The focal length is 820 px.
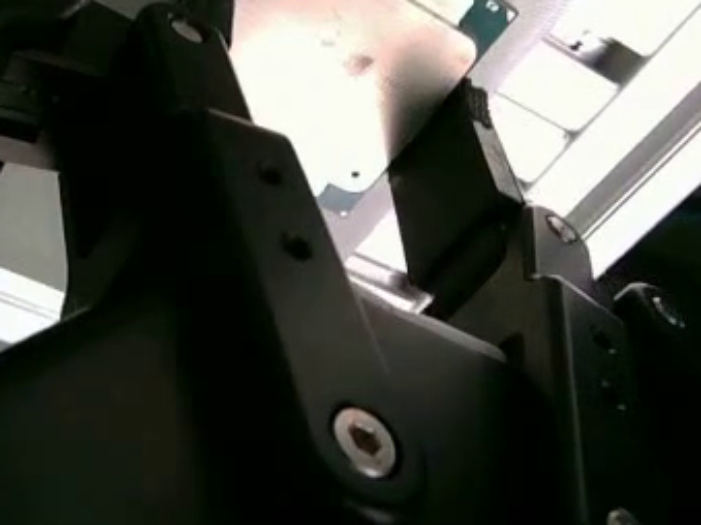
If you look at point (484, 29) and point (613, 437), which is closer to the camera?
point (613, 437)

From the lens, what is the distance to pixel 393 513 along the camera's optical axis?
6.6 centimetres

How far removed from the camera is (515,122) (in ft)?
0.636

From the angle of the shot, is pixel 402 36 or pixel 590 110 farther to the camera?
pixel 590 110

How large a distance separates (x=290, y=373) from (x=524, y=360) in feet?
0.145

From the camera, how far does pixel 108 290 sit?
0.096 m

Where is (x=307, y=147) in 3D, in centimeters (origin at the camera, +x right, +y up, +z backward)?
(-0.8, 2.2, -15.5)

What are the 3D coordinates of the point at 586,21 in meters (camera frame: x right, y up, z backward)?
(0.050, 0.052, -0.178)

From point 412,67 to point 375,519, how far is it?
0.324ft

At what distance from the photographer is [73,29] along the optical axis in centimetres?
10.7

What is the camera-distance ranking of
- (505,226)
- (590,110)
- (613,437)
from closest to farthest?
(613,437)
(505,226)
(590,110)

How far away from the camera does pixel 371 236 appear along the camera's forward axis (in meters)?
0.212

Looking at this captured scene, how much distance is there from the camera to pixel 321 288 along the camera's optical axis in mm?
81

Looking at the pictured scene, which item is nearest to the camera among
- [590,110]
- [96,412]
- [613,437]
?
[96,412]

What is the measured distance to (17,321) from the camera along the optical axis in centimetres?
22.7

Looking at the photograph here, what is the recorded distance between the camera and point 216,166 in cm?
8.6

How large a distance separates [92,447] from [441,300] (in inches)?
3.23

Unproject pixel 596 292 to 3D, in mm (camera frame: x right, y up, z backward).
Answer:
(35, -4, -122)

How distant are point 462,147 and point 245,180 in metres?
0.069

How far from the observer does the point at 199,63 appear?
0.339 ft

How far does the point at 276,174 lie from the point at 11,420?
1.63 inches

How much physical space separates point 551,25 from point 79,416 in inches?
5.38

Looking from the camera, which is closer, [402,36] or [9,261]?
[402,36]
